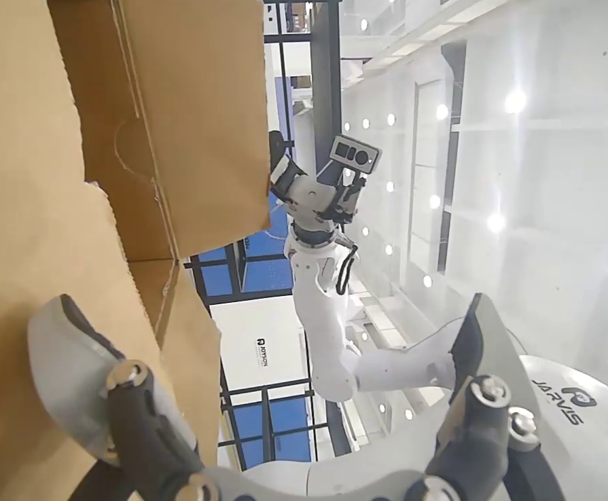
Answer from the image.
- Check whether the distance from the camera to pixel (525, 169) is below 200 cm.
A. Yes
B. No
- B.
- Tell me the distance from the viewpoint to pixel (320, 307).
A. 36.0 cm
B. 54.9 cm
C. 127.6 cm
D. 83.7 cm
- B.
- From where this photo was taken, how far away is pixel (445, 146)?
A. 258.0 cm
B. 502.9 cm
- B.
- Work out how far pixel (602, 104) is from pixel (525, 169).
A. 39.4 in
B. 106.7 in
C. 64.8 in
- A.
